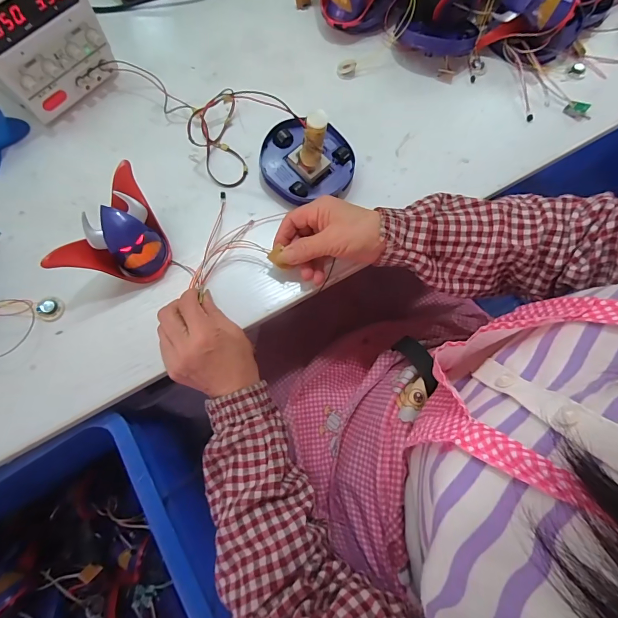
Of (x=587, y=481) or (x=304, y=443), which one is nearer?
(x=587, y=481)

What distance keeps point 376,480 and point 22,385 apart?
1.239 ft

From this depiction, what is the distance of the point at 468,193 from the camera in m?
0.45

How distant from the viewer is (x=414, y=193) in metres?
0.44

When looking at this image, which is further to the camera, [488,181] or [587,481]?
[488,181]

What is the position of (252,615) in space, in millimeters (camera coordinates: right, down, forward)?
(-44, 224, 279)

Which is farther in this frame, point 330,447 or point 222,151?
point 330,447

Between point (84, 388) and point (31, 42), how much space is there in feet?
1.23

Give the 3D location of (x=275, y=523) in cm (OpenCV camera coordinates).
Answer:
(-2.9, 17.3, 30.4)

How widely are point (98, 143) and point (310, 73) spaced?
11.80 inches

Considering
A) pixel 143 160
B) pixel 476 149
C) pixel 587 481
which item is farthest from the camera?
pixel 476 149

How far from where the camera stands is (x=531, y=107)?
19.20 inches

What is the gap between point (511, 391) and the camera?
10.40 inches

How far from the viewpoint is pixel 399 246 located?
0.35 m

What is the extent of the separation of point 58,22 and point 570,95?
64.6cm

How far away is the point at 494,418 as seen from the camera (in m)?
0.25

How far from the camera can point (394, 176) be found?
444 mm

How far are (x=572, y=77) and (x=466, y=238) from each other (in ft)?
1.16

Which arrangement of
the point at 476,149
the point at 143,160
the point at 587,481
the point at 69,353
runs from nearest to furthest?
the point at 587,481, the point at 69,353, the point at 143,160, the point at 476,149

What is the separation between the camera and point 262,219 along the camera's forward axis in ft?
1.36

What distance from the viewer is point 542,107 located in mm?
487

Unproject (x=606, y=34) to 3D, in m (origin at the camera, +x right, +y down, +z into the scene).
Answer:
(0.425, -0.397, 0.519)

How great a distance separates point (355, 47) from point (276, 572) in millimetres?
619
